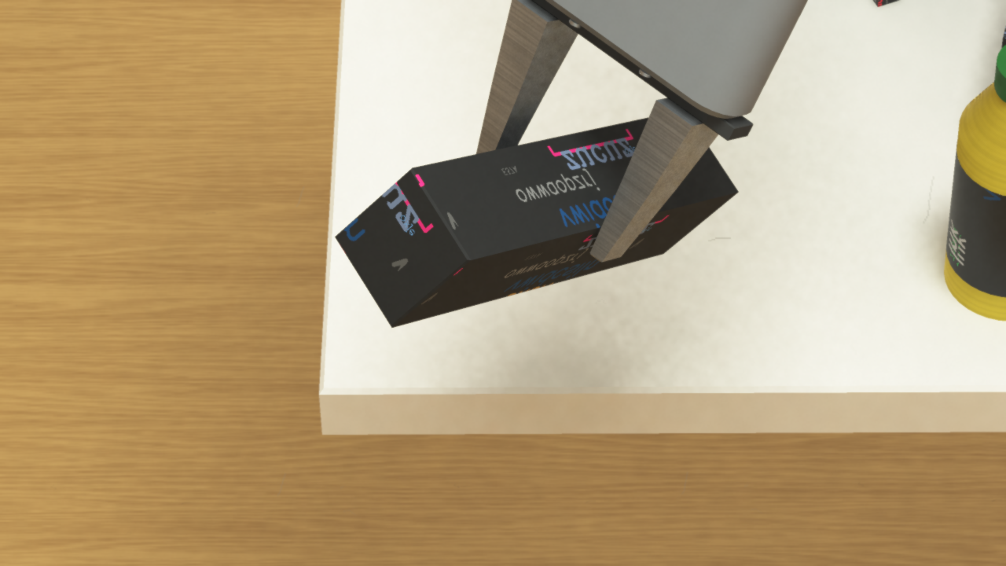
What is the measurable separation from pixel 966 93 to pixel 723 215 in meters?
0.137

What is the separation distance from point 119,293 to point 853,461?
0.580 metres

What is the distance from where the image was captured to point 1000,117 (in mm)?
1529

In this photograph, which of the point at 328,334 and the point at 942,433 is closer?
the point at 328,334

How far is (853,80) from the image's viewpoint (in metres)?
1.699

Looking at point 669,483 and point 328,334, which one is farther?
point 669,483

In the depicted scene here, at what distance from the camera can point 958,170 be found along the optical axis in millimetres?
1559

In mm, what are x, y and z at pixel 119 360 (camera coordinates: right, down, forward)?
(-290, 59, 2807)

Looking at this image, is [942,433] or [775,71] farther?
[942,433]

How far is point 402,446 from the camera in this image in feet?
9.002

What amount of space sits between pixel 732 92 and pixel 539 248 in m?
0.089

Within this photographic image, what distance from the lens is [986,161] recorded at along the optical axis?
1535 millimetres

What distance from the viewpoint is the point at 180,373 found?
2.797 metres

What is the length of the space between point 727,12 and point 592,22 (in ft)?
0.186

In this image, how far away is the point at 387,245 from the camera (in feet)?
4.289

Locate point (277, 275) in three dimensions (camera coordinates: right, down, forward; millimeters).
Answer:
(-175, -6, 2864)

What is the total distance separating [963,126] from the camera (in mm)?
1548
